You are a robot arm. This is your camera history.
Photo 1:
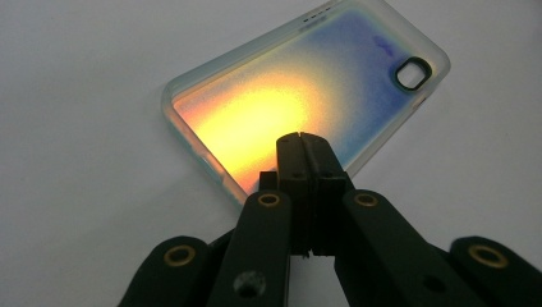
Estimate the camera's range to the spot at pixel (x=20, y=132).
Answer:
9.7 centimetres.
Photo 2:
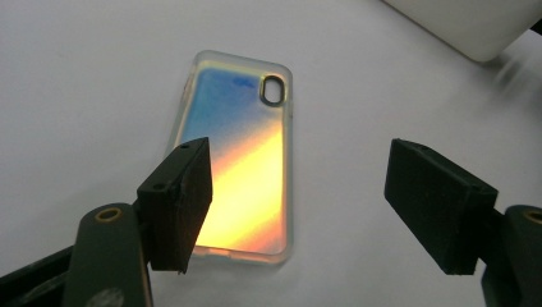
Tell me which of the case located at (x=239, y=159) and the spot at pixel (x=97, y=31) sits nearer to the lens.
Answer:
The case located at (x=239, y=159).
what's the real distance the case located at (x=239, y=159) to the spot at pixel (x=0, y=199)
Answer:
11.8 centimetres.
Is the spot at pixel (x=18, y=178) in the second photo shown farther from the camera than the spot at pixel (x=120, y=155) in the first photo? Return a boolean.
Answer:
True
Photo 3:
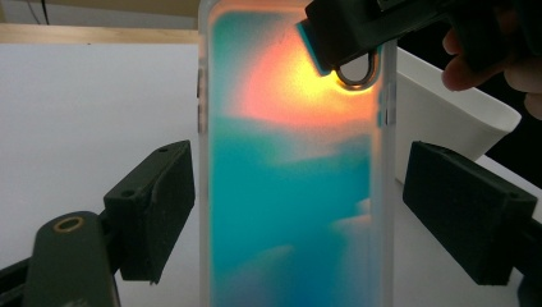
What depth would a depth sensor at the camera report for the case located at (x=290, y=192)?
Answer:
8.3 centimetres.
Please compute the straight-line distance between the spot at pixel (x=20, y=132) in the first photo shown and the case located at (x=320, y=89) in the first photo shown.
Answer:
12.4 centimetres.
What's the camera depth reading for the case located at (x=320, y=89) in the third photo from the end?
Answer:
14.0 centimetres.
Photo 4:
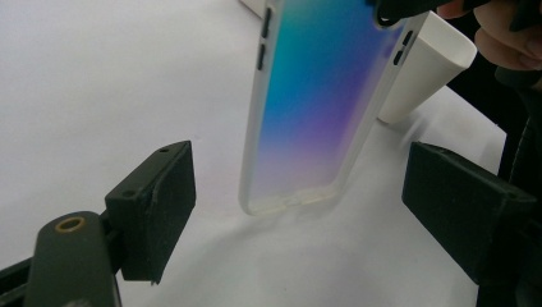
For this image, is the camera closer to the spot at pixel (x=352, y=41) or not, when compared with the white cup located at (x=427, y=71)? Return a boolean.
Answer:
True
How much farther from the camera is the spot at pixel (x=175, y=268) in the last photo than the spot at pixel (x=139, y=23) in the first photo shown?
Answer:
3.0 centimetres.
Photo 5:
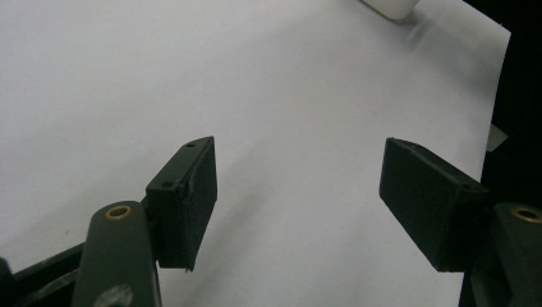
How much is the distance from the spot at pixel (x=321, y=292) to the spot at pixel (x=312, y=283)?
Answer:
0.6 centimetres.
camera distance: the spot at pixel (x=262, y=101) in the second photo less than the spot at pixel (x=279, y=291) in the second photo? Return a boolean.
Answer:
False
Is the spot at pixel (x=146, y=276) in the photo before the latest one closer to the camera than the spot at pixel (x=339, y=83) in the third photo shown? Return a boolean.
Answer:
True
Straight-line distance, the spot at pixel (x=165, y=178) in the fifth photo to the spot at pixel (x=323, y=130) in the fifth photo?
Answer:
15.1 centimetres.
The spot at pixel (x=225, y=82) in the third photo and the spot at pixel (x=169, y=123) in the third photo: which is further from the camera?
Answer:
The spot at pixel (x=169, y=123) in the third photo.
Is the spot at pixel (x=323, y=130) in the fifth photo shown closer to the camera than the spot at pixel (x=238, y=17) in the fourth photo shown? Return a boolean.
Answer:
True
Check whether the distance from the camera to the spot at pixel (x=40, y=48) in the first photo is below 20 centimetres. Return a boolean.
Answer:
True
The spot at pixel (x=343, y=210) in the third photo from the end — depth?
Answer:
8.2 centimetres.
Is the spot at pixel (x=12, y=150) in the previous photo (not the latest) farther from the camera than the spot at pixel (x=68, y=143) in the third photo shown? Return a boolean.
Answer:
False
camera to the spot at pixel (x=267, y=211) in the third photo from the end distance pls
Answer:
8.2 centimetres.
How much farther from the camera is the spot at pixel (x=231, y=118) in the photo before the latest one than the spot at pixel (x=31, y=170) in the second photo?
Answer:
9.8 centimetres.
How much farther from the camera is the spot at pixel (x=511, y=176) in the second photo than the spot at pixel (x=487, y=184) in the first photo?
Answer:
8.4 centimetres.
